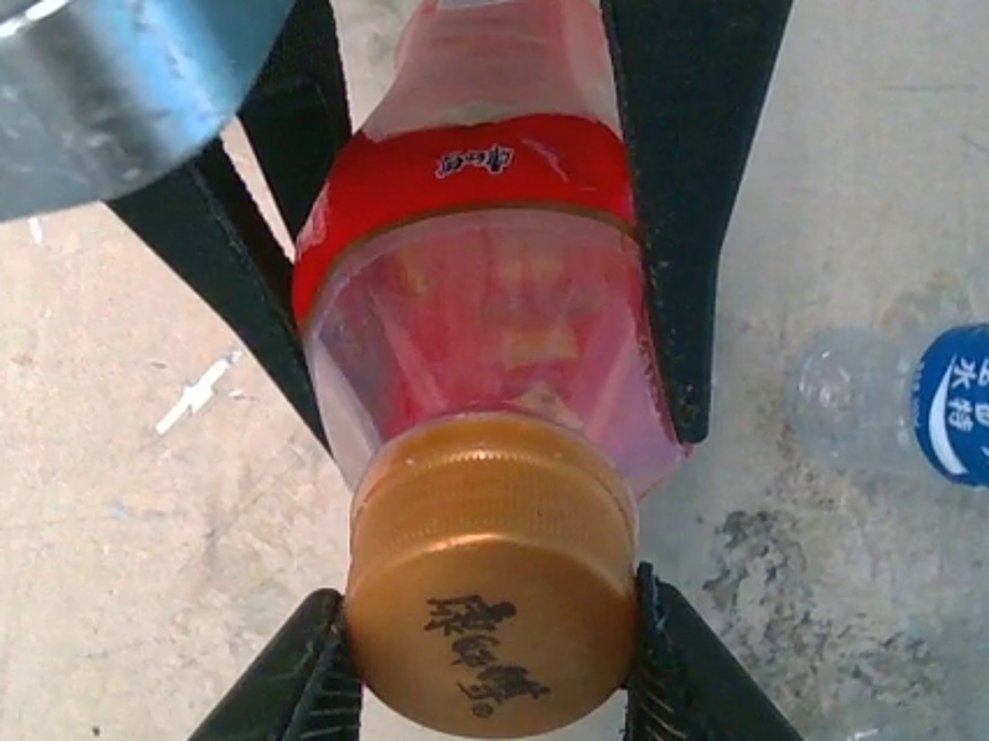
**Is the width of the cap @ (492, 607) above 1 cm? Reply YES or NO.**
YES

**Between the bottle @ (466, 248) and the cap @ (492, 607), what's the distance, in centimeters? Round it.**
~5 cm

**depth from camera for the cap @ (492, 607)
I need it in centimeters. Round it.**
9 cm from the camera.

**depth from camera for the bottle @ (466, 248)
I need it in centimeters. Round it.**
Approximately 11 cm.

